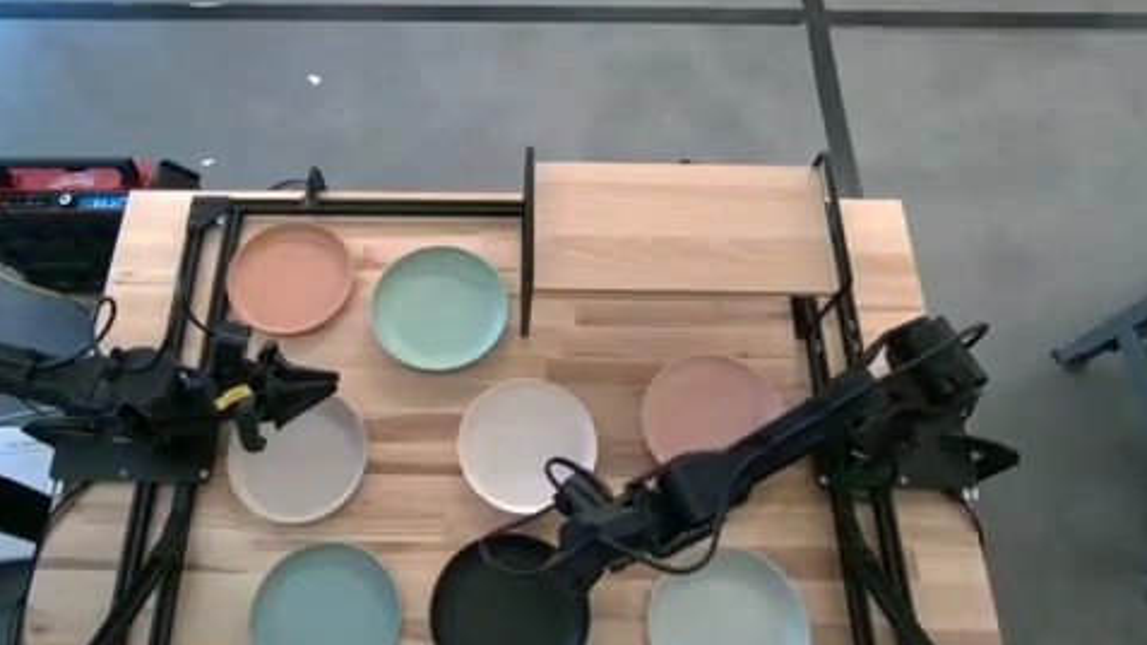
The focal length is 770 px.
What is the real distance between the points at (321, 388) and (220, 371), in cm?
11.0
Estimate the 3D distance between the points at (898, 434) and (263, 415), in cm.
71.6
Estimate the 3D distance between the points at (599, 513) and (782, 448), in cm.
18.7
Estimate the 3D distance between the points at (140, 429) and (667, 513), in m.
0.611
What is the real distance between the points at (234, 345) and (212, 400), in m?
0.071
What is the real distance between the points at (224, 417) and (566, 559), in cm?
41.0
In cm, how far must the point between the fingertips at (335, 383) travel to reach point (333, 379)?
1.2
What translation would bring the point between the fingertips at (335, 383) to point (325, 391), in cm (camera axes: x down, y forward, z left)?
0.7, -1.8, 0.7
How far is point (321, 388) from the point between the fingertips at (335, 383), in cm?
2.4
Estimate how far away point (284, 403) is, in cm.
85.9
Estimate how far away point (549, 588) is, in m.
0.830
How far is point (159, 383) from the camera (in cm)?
77.3
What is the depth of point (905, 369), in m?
0.691
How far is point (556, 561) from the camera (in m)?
0.833
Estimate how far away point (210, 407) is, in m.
0.847
